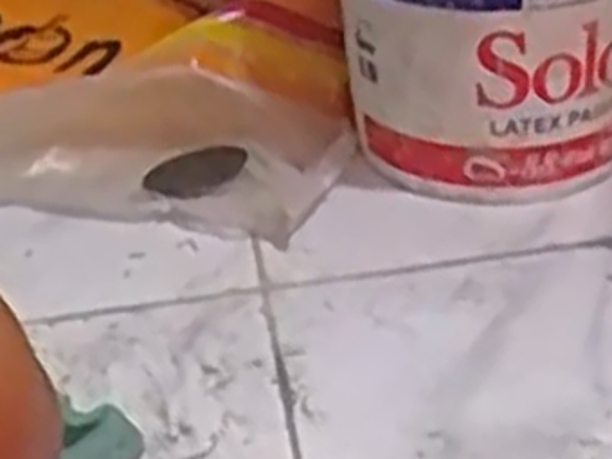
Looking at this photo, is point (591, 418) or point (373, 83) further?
point (373, 83)

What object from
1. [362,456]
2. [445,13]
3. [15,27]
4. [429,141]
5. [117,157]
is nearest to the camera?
[362,456]

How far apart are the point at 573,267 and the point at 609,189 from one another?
110 mm

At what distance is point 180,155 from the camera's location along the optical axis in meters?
1.049

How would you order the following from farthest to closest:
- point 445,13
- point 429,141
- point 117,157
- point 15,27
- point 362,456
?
1. point 15,27
2. point 117,157
3. point 429,141
4. point 445,13
5. point 362,456

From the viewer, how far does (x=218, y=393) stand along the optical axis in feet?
2.716

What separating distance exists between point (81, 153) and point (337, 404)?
1.243 feet

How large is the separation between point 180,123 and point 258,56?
0.085 m

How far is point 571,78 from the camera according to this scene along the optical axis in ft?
2.993

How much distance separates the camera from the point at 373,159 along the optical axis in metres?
1.019

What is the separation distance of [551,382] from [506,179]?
208 millimetres

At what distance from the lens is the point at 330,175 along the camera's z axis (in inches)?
39.41

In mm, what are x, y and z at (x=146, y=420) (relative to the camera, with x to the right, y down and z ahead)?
(-97, 116, 819)

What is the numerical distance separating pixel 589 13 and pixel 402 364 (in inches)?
10.79

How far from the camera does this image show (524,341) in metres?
0.841

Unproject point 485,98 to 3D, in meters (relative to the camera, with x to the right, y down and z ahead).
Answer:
(0.128, -0.094, 0.917)

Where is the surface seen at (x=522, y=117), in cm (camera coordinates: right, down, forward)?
(15.8, -8.1, 93.4)

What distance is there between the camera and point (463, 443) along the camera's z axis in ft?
2.533

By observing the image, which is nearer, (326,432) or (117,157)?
(326,432)

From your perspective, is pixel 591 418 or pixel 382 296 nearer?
pixel 591 418

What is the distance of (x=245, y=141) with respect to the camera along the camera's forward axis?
1052mm

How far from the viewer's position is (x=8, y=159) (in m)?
1.092

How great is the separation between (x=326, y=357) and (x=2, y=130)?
41.9 centimetres
